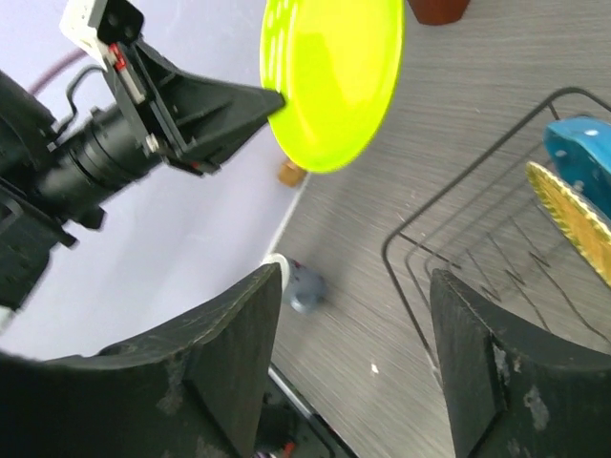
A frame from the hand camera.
Destination is the dish rack at pixel (481, 233). Moving the lime green plate at pixel (332, 40) there: closer to the camera or farther from the camera? Farther
Looking at this shot, is the dish rack at pixel (481, 233) on the right side of the fingertips? Write 1 for yes and 0 for no. 1
in the image, relative to the lime green plate at pixel (332, 40), is the dish rack at pixel (481, 233) left or right? Right
